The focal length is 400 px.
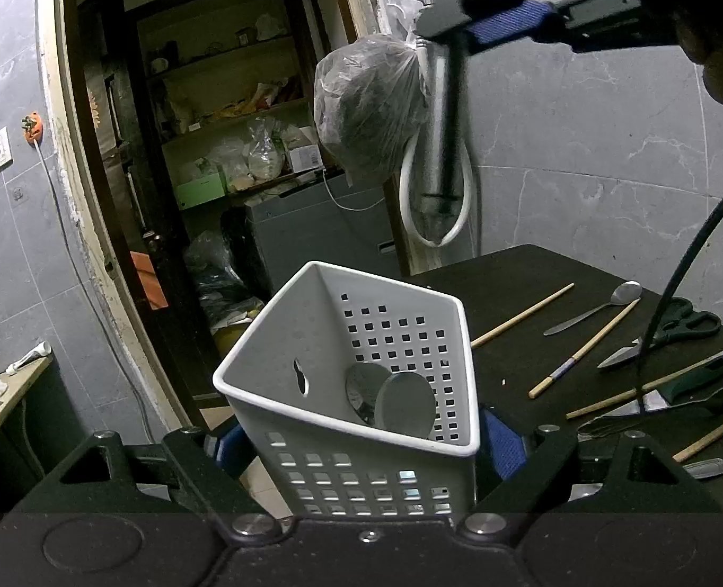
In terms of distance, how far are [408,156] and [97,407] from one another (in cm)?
95.3

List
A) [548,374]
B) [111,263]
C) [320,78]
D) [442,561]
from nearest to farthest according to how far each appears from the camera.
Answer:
[442,561] < [548,374] < [320,78] < [111,263]

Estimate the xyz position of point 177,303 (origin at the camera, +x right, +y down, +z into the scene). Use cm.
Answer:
(-79.1, 3.5, 158.9)

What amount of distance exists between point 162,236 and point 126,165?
1.145 ft

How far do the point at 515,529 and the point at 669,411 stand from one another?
30.8 centimetres

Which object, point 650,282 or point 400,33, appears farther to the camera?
point 400,33

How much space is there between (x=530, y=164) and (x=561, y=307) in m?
0.304

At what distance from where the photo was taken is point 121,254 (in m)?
0.851

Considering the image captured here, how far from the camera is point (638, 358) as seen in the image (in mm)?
325

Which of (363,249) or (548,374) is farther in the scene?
(363,249)

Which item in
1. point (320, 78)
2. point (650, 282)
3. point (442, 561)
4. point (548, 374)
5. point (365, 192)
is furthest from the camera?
point (365, 192)

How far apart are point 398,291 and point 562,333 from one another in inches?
11.24

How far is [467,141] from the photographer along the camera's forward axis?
818 mm

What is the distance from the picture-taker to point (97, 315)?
78.0 centimetres

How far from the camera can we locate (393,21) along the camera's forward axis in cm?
71.8

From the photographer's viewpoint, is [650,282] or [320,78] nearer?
[650,282]

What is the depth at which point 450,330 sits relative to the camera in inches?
8.14

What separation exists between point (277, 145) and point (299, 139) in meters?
0.118

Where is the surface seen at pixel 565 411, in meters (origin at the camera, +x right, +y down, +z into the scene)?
(0.173, 0.099, 0.295)

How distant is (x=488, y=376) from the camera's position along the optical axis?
0.372 meters

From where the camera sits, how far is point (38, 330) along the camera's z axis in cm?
74.1

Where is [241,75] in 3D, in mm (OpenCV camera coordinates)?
(-629, -1145, 1793)

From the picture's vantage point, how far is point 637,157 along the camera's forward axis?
398 mm
